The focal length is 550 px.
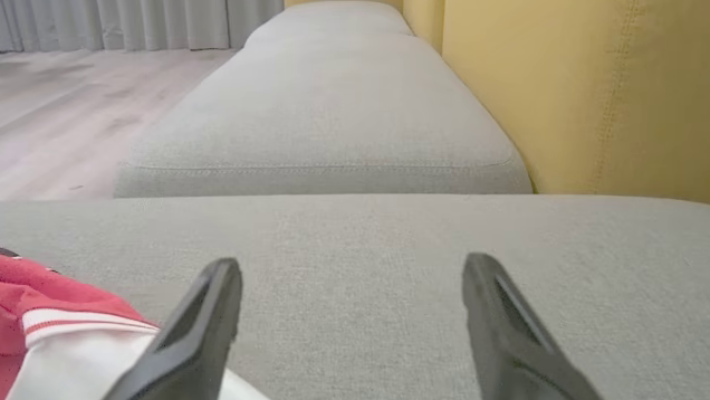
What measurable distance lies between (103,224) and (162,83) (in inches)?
101.25

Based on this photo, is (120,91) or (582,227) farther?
(120,91)

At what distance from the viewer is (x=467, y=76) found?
1.251 meters

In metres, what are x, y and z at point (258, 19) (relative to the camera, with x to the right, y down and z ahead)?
(-0.659, -1.225, 3.806)

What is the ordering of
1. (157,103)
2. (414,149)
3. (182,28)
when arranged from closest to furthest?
1. (414,149)
2. (157,103)
3. (182,28)

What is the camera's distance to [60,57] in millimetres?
3669

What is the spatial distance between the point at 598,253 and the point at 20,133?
2.181 metres

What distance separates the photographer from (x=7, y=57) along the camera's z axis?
3691 mm

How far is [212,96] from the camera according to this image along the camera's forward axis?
91.3 centimetres

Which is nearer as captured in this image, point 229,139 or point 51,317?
point 51,317

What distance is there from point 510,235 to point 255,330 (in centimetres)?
21.3

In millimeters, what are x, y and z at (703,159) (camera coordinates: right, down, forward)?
(387, -45, 617)

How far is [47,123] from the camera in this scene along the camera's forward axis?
2143 millimetres

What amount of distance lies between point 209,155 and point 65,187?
104.0 cm

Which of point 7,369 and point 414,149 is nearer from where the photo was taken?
point 7,369

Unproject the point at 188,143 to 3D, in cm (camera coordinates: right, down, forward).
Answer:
(-22.5, -7.6, 74.3)

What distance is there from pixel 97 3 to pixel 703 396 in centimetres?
424.4

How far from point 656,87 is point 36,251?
607mm

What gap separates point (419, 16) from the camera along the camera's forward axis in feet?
6.569

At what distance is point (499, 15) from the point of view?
1.012 metres

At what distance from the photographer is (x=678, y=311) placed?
1.088ft

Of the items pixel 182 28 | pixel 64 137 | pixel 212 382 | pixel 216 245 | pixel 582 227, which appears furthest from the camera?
pixel 182 28

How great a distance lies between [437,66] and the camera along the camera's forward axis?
1.196 meters
